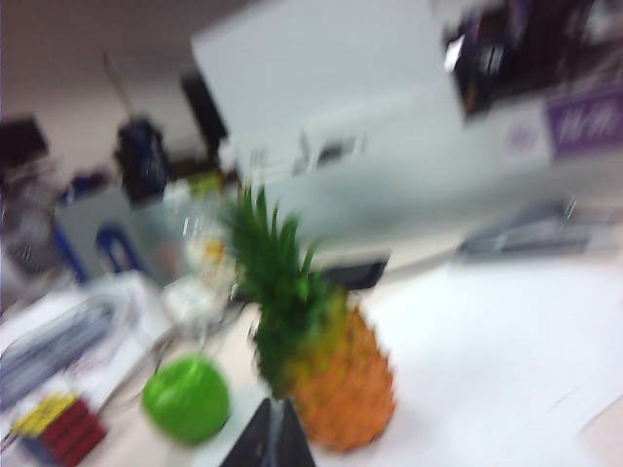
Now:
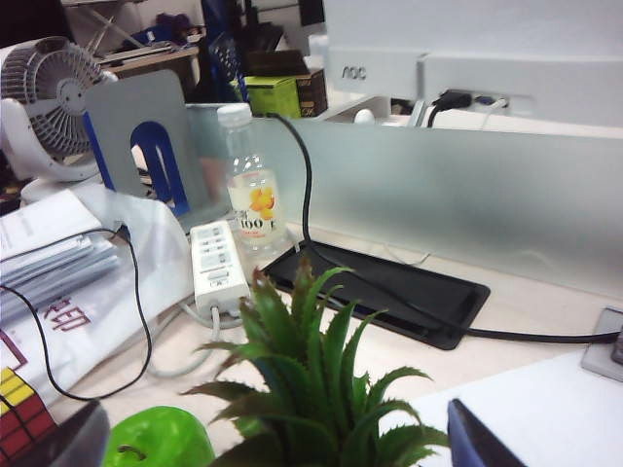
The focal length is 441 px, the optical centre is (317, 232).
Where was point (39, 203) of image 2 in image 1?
[28, 311]
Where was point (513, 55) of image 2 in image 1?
[356, 108]
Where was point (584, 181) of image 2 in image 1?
[415, 161]
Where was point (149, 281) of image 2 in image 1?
[143, 322]
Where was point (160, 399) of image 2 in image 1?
hidden
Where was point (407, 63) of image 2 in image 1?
[293, 135]
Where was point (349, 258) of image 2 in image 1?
hidden
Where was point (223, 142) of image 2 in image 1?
[172, 225]
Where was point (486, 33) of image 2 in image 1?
[335, 100]
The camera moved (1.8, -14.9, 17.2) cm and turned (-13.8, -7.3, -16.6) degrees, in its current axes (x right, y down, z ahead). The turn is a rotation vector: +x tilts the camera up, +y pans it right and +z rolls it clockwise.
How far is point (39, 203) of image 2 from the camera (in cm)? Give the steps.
In image 1: (28, 311)
Lens distortion: small
Without the rotation = (28, 311) rotated by (13.8, 7.3, 16.6) degrees = (105, 131)
Parallax in y = 131 - 203 = -72 px
Pixels from centre = 131 - 232 = -101 px
Depth = (focal length × move down - pixels from centre × move ahead) / parallax = (441 × (-14.9) - (-101) × 17.2) / (-72) = (-6570.9 - (-1737.2)) / (-72) = -4833.7 / (-72) = 67.1 cm
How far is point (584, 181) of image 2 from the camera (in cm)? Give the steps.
In image 1: (415, 161)
Lens distortion: small
Without the rotation = (415, 161) rotated by (13.8, 7.3, 16.6) degrees = (519, 85)
Parallax in y = 85 - 181 = -96 px
Pixels from centre = 85 - 232 = -147 px
Depth = (focal length × move down - pixels from centre × move ahead) / parallax = (441 × (-14.9) - (-147) × 17.2) / (-96) = (-6570.9 - (-2528.4)) / (-96) = -4042.5 / (-96) = 42.1 cm
